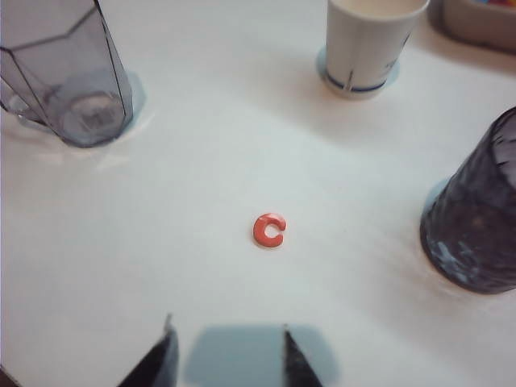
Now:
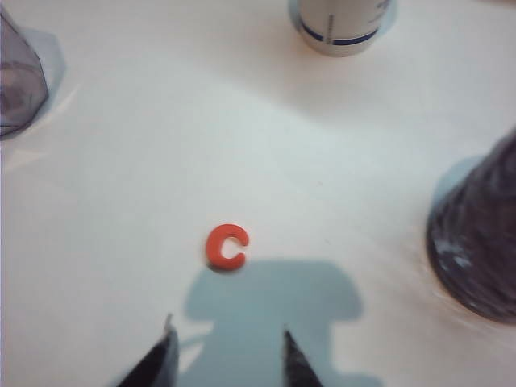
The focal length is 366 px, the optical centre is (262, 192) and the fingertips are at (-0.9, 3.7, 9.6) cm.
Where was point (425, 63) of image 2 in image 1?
[420, 108]
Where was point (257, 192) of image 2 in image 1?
[292, 192]
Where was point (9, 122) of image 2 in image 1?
[101, 134]
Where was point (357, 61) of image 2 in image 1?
[369, 104]
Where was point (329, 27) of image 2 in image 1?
[349, 79]
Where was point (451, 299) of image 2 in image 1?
[439, 274]
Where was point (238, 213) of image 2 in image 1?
[277, 205]
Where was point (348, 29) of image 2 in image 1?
[363, 80]
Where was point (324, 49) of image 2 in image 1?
[344, 94]
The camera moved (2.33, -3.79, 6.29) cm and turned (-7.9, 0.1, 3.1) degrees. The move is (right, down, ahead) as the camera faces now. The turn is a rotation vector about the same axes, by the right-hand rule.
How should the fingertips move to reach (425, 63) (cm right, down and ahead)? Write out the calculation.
In image 1: (420, 108)
Lens distortion: small
Corrected for the turn = (420, 108) rotated by (7.9, -0.1, -3.1) degrees = (420, 44)
Shift in y = 44 - 63 = -19 px
Pixels from centre = 44 - 192 = -148 px
Depth = (focal length * move down - pixels from centre * move ahead) / shift = (366 * (-3.79) - (-148) * 6.29) / (-19) = (-1387.14 - (-930.92)) / (-19) = -456.22 / (-19) = 24.0 cm
Right of the camera = (x - centre x) * depth / focal length = (425 - 262) * 24.0 / 366 = 10.7 cm
Down from the camera = (y - centre y) * depth / focal length = (63 - 192) * 24.0 / 366 = -8.5 cm
From the fingertips = (right, down, depth) - fingertips = (10.7, -8.5, 24.0) - (-0.9, 3.7, 9.6) = (11.6, -12.2, 14.4) cm
Between the fingers? no
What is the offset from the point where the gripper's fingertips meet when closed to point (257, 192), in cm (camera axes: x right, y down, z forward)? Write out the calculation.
In image 1: (292, 192)
Lens distortion: small
Corrected for the turn = (292, 192) rotated by (7.9, -0.1, -3.1) degrees = (290, 140)
Shift in y = 140 - 192 = -52 px
Pixels from centre = 140 - 192 = -52 px
Depth = (focal length * move down - pixels from centre * move ahead) / shift = (366 * (-3.79) - (-52) * 6.29) / (-52) = (-1387.14 - (-327.08)) / (-52) = -1060.06 / (-52) = 20.4 cm
Right of the camera = (x - centre x) * depth / focal length = (257 - 262) * 20.4 / 366 = -0.3 cm
Down from the camera = (y - centre y) * depth / focal length = (192 - 192) * 20.4 / 366 = 0.0 cm
From the fingertips = (right, down, depth) - fingertips = (-0.3, 0.0, 20.4) - (-0.9, 3.7, 9.6) = (0.6, -3.7, 10.8) cm
Between the fingers? no
